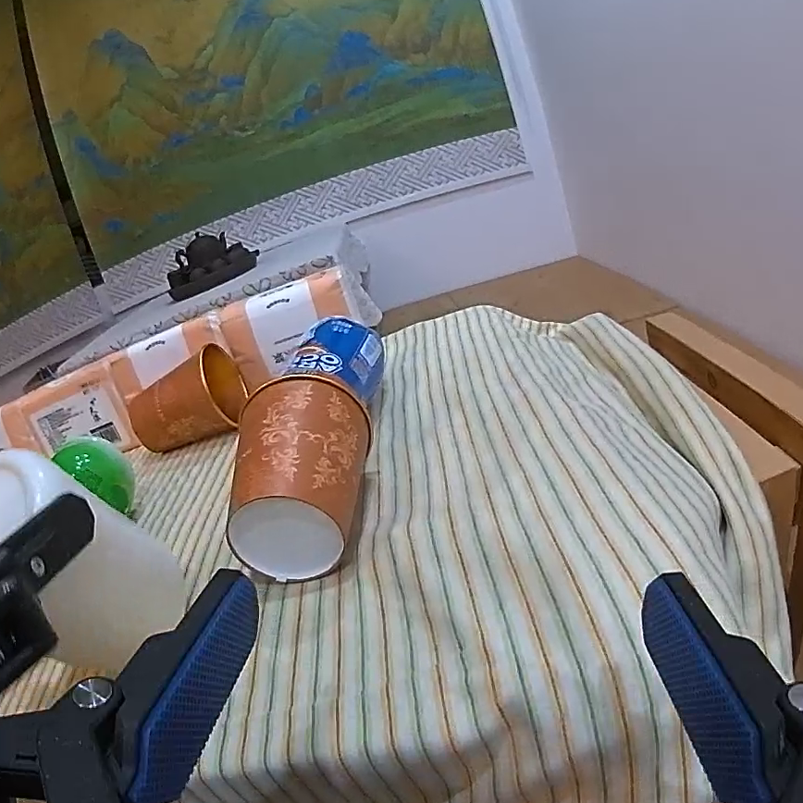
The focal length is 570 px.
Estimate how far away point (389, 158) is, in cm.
168.2
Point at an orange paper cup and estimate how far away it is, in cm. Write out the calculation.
Position in the image: (303, 429)
Edges: (234, 469), (359, 485)
Apparent size = sqrt((359 - 234)**2 + (485 - 469)**2) = 126 px
True size ~ 5.9 cm
Distance = focal length * true size / apparent size = 570 * 5.9 / 126 = 26.7 cm
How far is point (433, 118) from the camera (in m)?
1.643
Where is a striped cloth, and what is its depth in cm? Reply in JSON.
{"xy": [468, 685], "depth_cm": 17.8}
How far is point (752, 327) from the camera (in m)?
0.977
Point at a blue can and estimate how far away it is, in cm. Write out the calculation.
Position in the image: (344, 351)
Edges: (306, 340), (383, 371)
Apparent size = sqrt((383 - 306)**2 + (371 - 340)**2) = 83 px
True size ~ 5.7 cm
Distance = focal length * true size / apparent size = 570 * 5.7 / 83 = 39.1 cm
